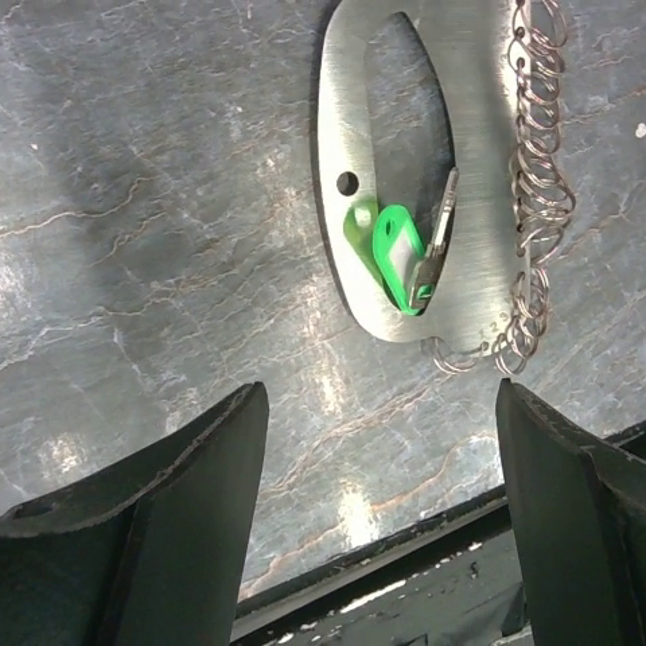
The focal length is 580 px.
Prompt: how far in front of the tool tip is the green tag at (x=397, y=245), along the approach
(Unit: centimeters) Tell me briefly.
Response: That'd be 6.9 cm.

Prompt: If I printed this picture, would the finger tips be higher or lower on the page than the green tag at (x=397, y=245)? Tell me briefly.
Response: The finger tips are lower in the picture.

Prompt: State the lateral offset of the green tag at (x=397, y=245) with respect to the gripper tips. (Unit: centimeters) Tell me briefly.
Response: It comes to 0.5 cm to the right.

